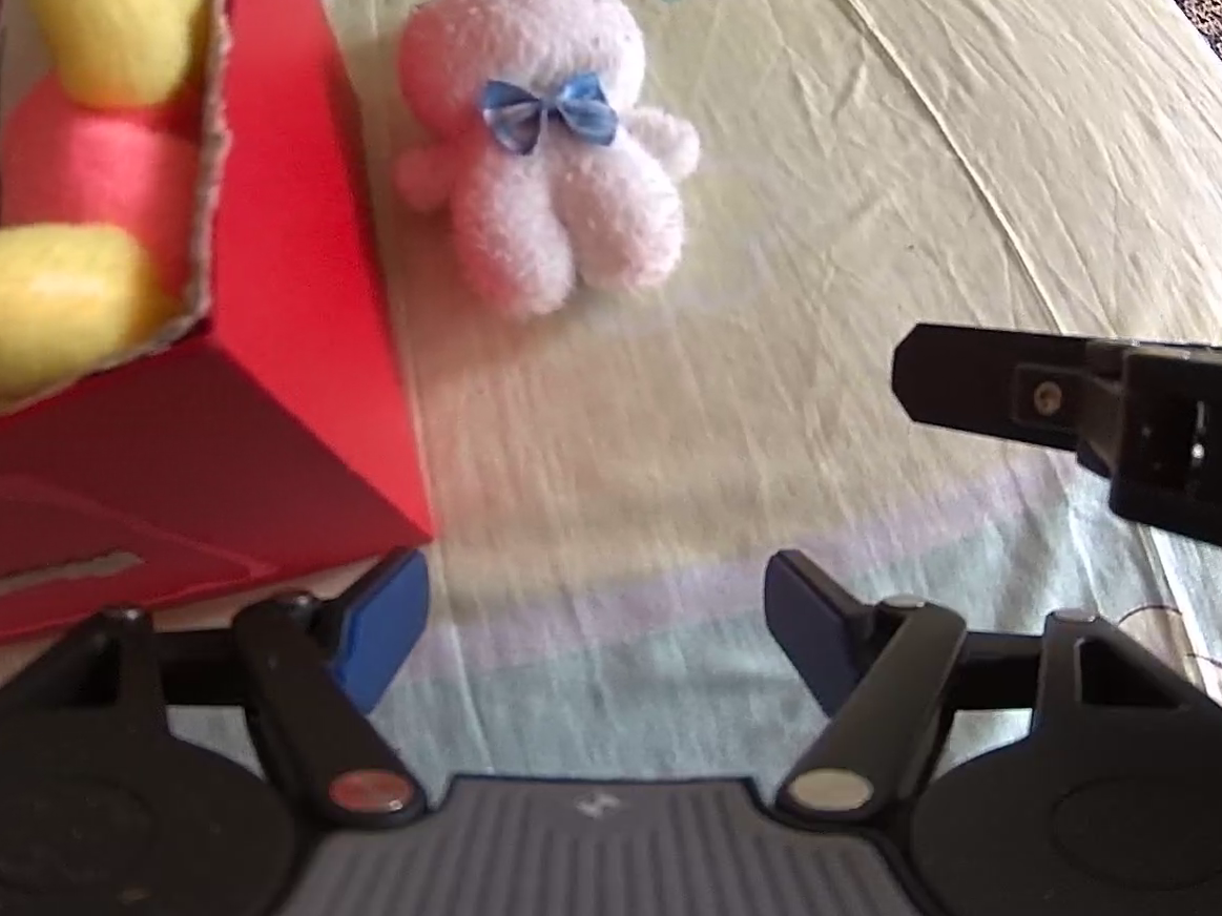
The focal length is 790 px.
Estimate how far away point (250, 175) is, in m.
0.136
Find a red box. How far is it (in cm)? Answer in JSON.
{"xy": [244, 454], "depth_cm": 13.9}
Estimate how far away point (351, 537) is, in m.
0.197
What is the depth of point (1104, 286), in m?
0.241
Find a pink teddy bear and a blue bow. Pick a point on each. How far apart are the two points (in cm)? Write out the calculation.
Pink teddy bear: pixel (547, 160), depth ≈ 22.7 cm
Blue bow: pixel (513, 112), depth ≈ 22.6 cm
Difference in the image plane ≈ 1.8 cm
Depth difference = 22.7 − 22.6 = 0.1 cm
Total distance = √(difference in the image plane² + depth difference²) = √(1.8² + 0.1²) = 1.8 cm
